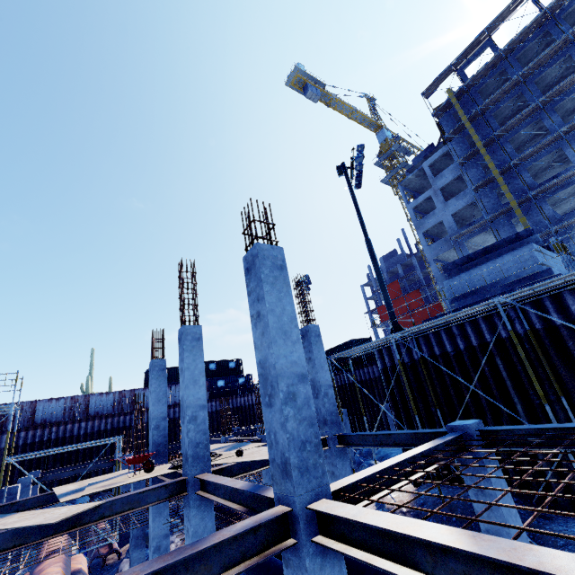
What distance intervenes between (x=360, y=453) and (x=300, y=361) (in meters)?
20.4

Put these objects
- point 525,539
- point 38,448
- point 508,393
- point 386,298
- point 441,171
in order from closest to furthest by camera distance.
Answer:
1. point 525,539
2. point 508,393
3. point 386,298
4. point 38,448
5. point 441,171

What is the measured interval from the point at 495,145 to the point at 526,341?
32259 mm

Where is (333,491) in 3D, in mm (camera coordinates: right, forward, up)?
(695, 4316, -3069)

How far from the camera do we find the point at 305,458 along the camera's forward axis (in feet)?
13.6

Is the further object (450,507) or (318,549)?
(450,507)

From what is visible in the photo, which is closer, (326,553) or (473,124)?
(326,553)

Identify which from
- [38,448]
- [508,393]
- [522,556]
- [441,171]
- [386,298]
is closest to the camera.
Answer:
[522,556]

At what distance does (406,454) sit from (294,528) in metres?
2.90

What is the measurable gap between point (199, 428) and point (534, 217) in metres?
35.6

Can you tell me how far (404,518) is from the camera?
9.84 feet

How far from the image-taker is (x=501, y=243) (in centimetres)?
1384

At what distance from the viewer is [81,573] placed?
37.9 ft

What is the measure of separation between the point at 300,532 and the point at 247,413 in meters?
32.7

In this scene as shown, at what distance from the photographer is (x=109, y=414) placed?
2686 cm

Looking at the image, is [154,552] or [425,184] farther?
[425,184]

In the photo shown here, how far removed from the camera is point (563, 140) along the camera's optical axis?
27.2m

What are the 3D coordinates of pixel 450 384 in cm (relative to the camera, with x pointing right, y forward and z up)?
(641, 1130, -380)

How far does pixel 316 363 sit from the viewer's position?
11289 millimetres

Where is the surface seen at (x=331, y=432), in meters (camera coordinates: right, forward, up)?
(1.61, 10.40, -5.25)

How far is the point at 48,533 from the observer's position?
600 centimetres

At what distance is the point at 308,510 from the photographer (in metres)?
3.88

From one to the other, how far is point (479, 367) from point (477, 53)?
137 feet
